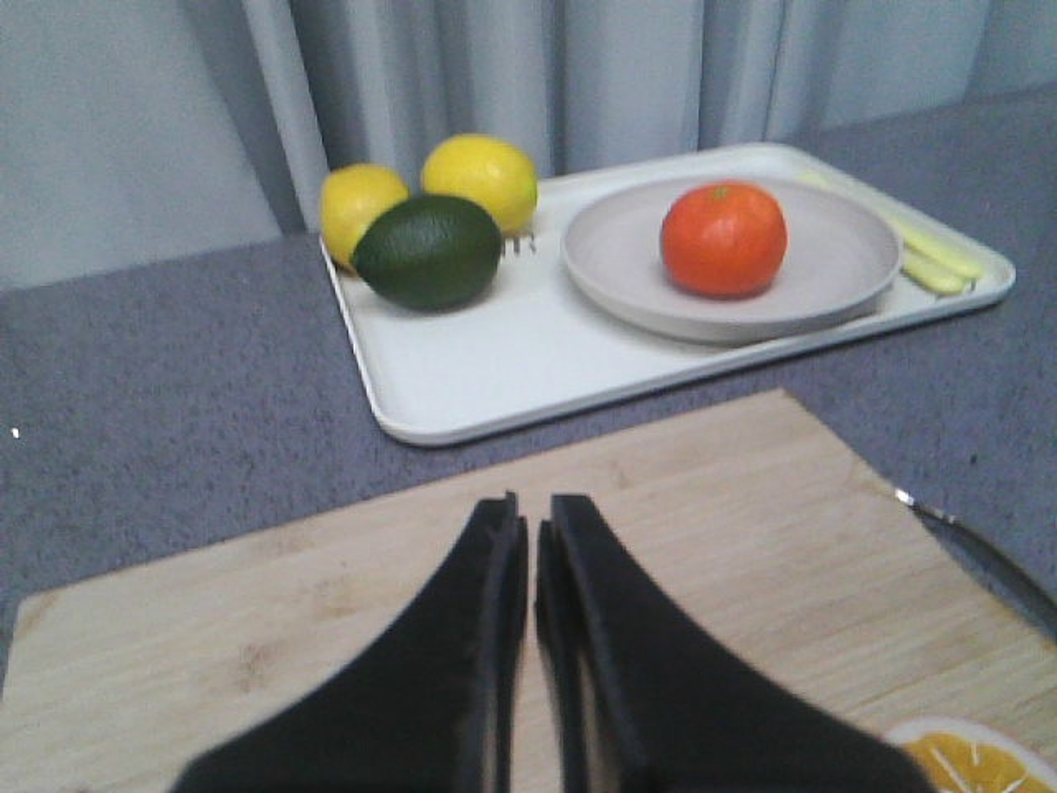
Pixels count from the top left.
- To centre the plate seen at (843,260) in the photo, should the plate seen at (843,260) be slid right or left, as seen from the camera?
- left
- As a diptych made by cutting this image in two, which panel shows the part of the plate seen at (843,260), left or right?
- right
